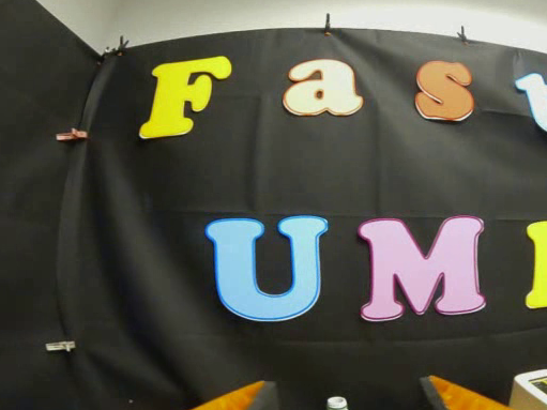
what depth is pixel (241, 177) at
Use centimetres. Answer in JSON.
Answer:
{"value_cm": 95.6}
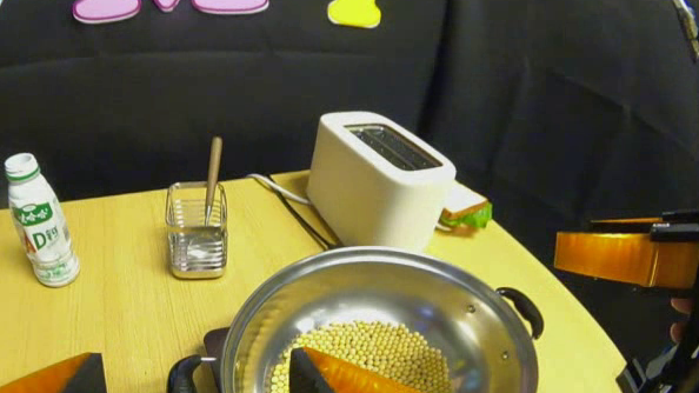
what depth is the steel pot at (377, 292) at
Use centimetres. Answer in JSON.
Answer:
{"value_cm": 36.6}
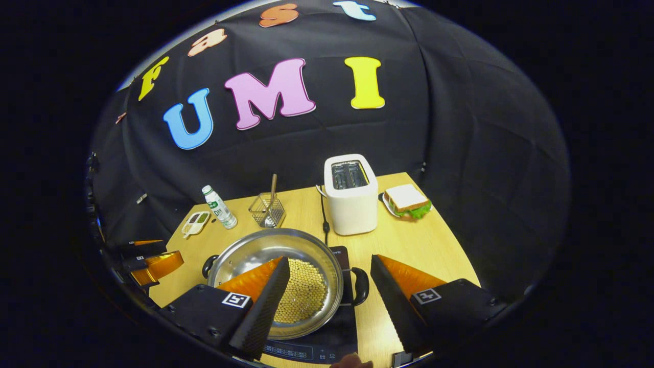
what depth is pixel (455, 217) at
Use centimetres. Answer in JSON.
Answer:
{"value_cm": 77.1}
